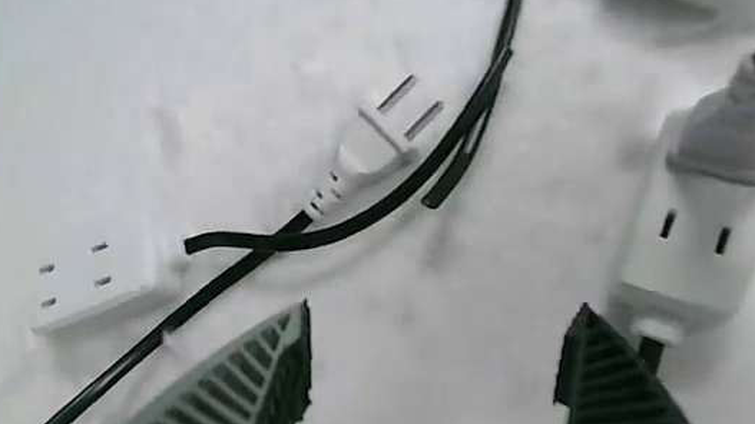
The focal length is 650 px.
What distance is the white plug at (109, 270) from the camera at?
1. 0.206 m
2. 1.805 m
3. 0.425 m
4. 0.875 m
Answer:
1. 0.206 m
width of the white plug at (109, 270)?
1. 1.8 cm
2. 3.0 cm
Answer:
2. 3.0 cm
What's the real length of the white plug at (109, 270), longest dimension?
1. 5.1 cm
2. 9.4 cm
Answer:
1. 5.1 cm
